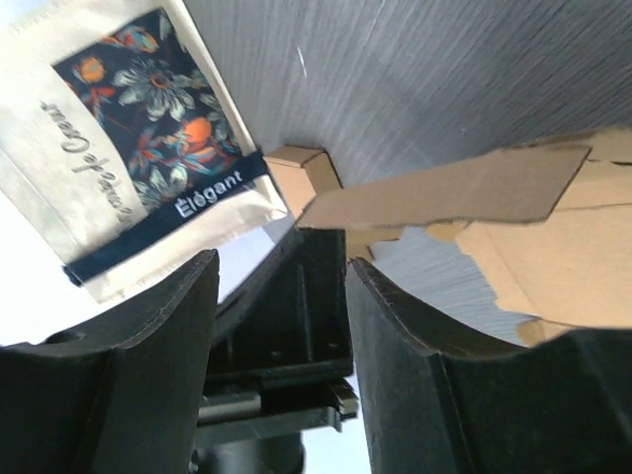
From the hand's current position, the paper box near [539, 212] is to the right.
